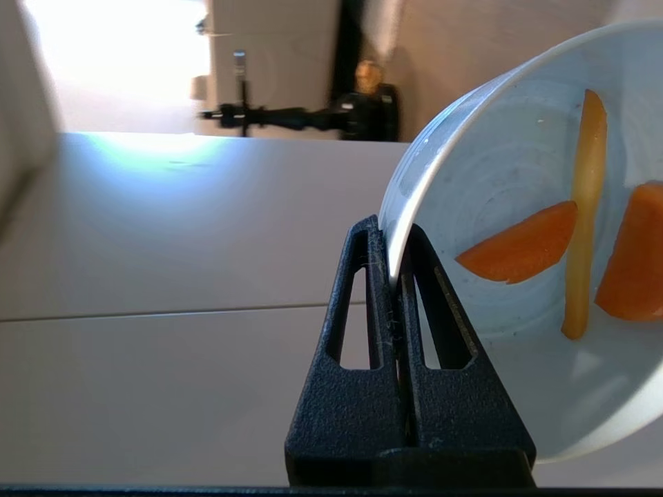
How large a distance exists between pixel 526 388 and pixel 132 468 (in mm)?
277

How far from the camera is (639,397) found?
0.562 feet

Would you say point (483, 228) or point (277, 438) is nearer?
point (483, 228)

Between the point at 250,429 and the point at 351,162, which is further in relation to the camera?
the point at 351,162

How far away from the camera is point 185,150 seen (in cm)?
65.9

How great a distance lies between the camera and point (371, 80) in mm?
1839

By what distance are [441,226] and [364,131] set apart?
156.7 cm

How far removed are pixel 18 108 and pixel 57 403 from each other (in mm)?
366

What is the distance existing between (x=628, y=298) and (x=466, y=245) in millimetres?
69

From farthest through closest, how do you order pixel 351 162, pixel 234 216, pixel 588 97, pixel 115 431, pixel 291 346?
pixel 351 162
pixel 234 216
pixel 291 346
pixel 115 431
pixel 588 97

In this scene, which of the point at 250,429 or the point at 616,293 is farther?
the point at 250,429

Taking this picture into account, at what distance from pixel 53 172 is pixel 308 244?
33.6 cm

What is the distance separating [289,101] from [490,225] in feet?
6.648

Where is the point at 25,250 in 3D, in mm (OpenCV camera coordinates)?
(-314, 2, 465)

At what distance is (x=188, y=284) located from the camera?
464 mm

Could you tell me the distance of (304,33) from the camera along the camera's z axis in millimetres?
1899

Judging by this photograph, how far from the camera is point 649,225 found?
0.168 m

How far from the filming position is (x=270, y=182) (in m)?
0.630

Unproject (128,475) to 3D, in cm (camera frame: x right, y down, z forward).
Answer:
(-14.2, 15.9, 31.4)

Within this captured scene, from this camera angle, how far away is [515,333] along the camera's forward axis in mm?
197

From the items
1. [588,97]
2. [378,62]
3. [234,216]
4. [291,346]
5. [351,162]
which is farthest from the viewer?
[378,62]

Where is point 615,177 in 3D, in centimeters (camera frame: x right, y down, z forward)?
(11.5, -2.9, 17.8)

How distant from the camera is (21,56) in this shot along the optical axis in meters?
0.526
